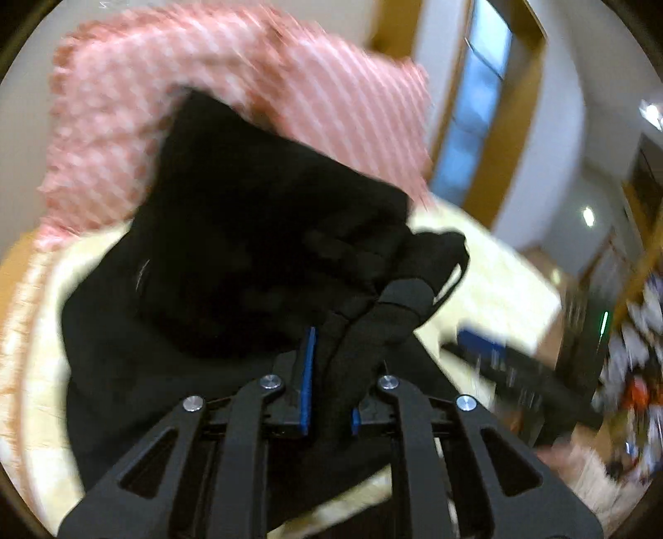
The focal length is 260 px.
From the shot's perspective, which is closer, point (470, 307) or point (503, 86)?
point (470, 307)

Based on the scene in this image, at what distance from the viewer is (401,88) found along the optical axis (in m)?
0.45

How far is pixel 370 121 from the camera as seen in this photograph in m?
0.45

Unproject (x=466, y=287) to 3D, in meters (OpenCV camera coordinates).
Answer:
(0.217, 0.025, 0.365)

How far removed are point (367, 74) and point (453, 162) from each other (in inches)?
48.02

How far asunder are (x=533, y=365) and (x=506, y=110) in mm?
1834

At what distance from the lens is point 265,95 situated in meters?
0.42

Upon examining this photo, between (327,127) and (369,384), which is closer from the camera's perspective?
(369,384)

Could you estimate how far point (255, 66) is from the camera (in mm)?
347

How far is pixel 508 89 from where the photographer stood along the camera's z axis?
1047mm

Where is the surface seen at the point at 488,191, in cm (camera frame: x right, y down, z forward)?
(109.4, -55.6, 145.2)

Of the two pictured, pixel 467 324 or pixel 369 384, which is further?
pixel 467 324

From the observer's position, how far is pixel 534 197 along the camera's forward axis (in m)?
1.79

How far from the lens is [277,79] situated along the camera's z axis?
0.40 m

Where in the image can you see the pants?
[248,248]

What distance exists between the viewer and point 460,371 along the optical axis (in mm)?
232

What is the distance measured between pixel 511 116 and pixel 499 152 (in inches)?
11.52

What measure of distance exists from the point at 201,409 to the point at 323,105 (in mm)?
502
